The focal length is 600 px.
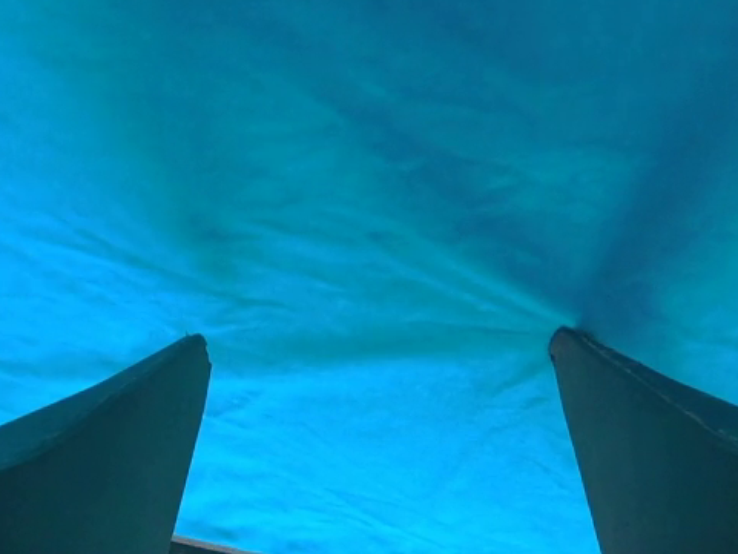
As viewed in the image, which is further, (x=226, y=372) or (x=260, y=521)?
(x=260, y=521)

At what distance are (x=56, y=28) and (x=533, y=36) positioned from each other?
3.48 inches

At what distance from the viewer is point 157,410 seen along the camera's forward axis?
0.117m

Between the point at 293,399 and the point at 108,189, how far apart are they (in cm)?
8.2

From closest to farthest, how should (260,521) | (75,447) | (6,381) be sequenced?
(75,447) → (6,381) → (260,521)

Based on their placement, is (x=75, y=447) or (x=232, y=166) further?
(x=232, y=166)

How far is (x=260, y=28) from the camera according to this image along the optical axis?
0.105 meters

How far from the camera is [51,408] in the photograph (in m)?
0.099

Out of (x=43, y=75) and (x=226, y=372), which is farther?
(x=226, y=372)

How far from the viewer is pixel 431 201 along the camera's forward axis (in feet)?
0.402

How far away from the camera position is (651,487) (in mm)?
97

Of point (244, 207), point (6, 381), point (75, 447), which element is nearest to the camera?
point (75, 447)

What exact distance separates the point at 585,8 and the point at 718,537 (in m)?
0.078

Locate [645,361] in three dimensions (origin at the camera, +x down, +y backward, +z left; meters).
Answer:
(0.020, -0.140, -0.066)

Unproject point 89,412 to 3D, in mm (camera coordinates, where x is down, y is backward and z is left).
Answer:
(22, -96, 44)

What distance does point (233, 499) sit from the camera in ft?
0.806

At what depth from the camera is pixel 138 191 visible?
0.139 m

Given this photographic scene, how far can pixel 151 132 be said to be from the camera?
127 millimetres

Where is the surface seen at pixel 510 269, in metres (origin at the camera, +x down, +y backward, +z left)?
(-0.002, -0.130, -0.031)

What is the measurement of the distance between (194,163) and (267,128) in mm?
21

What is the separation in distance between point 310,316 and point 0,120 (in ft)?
0.272

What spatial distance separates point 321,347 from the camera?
0.163 m

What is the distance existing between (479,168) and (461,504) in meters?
0.138
